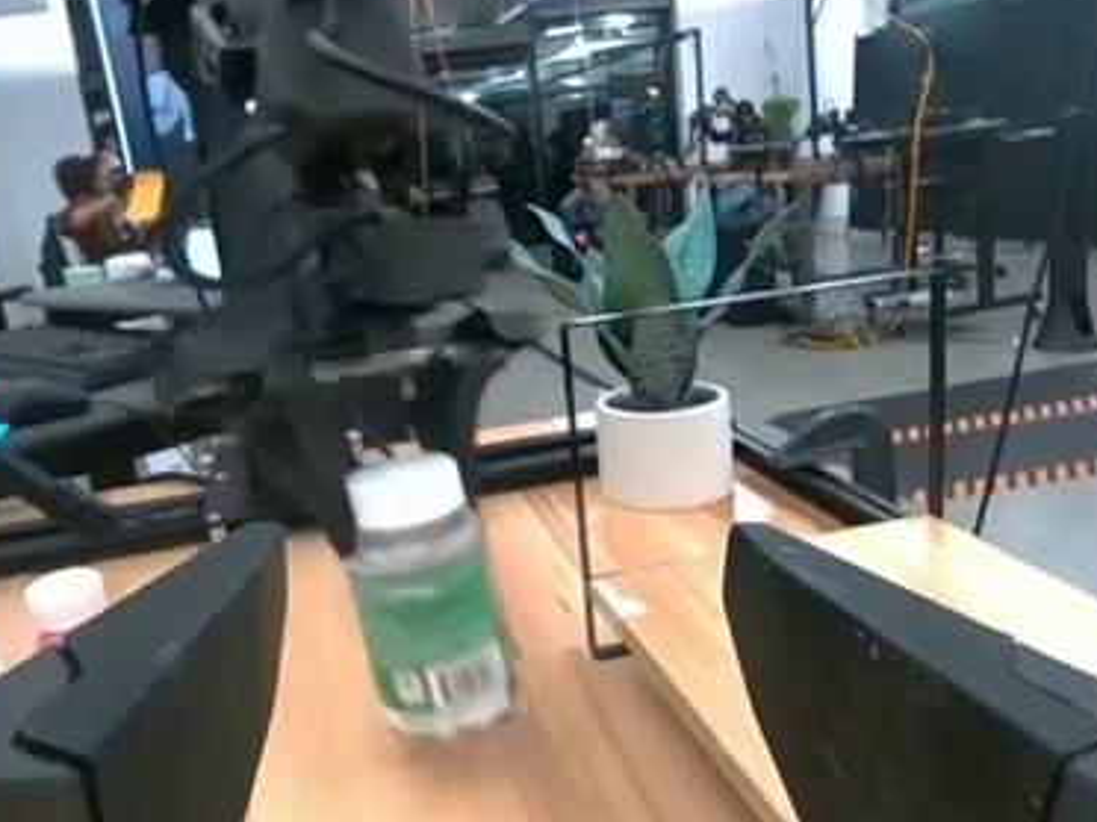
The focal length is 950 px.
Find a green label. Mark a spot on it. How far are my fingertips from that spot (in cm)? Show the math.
Where the fingertips would meet: at (520, 554), depth ≈ 10.9 cm
Green label: at (434, 631), depth ≈ 39.9 cm
Forward = object depth - fingertip depth = 39.9 - 10.9 = 29.0 cm
Right of the fingertips ≈ -0.7 cm
Down from the fingertips ≈ 8.2 cm
Total distance = sqrt(forward^2 + right^2 + down^2) = sqrt(29.0^2 + (-0.7)^2 + 8.2^2) = 30.1 cm
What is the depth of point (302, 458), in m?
0.398
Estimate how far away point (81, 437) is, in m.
0.911
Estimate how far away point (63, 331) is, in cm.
131.1
